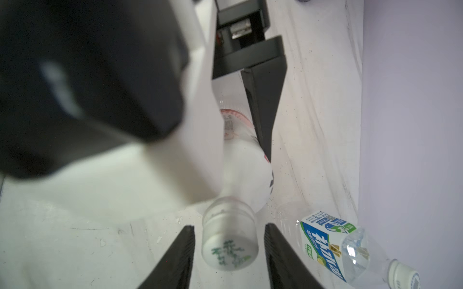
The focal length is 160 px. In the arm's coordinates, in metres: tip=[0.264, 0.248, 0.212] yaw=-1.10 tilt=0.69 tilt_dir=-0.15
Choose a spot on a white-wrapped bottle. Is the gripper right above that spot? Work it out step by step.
White-wrapped bottle: pixel (245, 160)
Spot straight below the gripper: (229, 233)
Offset right in the image ≈ 0.015 m
Offset up in the image ≈ 0.039 m
Image right, in the arm's axes = (cos(yaw), sin(yaw)) = (cos(-1.10), sin(-1.10)) = (0.454, -0.891)
Image up, in the arm's axes = (-sin(yaw), cos(yaw)) = (0.891, 0.454)
Move = offset right × image right + offset up × image up = 0.015 × (0.454, -0.891) + 0.039 × (0.891, 0.454) = (0.042, 0.004) m
Goal = tip + move = (0.264, 0.248) + (0.042, 0.004) = (0.306, 0.252) m
Length of the move = √(0.042² + 0.004²) = 0.042 m
Lined up (within 0.02 m)? 0.042 ≥ 0.02, so no
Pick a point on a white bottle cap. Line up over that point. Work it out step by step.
White bottle cap: pixel (229, 247)
Spot straight below the gripper: (229, 233)
Offset right in the image ≈ -0.007 m
Offset up in the image ≈ 0.000 m
Image right, in the arm's axes = (cos(yaw), sin(yaw)) = (cos(-1.10), sin(-1.10)) = (0.454, -0.891)
Image up, in the arm's axes = (-sin(yaw), cos(yaw)) = (0.891, 0.454)
Move = offset right × image right + offset up × image up = -0.007 × (0.454, -0.891) + 0.000 × (0.891, 0.454) = (-0.003, 0.006) m
Goal = tip + move = (0.264, 0.248) + (-0.003, 0.006) = (0.261, 0.254) m
Length of the move = √((-0.003)² + 0.006²) = 0.007 m
Lined up before moving (within 0.02 m)? 0.007 < 0.02, so yes
